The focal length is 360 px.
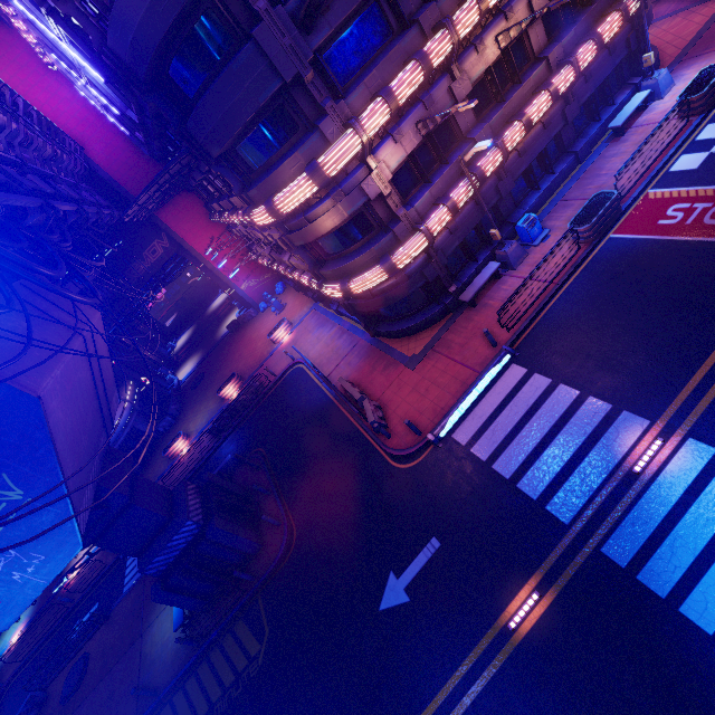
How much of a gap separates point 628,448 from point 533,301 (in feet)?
23.1

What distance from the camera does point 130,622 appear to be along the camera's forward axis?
1948 cm

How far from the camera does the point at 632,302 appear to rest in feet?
41.3

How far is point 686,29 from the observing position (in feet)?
65.3

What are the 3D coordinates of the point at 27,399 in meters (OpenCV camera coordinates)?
(-8.17, 1.04, 8.85)

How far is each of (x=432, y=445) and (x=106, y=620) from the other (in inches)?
885

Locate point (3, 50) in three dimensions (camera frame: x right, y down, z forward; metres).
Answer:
(-23.98, -20.80, 24.25)

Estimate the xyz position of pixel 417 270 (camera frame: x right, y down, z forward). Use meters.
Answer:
(2.77, -4.02, 16.59)

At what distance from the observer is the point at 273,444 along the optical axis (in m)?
21.5

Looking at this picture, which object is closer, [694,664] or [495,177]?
[694,664]

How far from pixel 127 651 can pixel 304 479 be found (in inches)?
497

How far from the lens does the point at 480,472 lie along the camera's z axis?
12.4m

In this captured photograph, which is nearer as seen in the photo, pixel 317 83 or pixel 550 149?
pixel 317 83

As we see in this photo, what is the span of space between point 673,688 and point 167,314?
281 feet

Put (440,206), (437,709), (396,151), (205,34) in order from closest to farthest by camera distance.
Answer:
(437,709) → (205,34) → (396,151) → (440,206)

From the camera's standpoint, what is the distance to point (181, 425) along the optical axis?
32.2 metres

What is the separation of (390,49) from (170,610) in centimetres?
2664

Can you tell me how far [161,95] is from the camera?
13.4 meters

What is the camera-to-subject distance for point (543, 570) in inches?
380

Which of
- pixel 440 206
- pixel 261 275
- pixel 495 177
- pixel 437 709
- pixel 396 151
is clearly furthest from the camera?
pixel 261 275

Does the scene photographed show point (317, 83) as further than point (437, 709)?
Yes

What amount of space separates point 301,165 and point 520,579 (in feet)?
49.7

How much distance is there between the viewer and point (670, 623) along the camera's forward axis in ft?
25.3
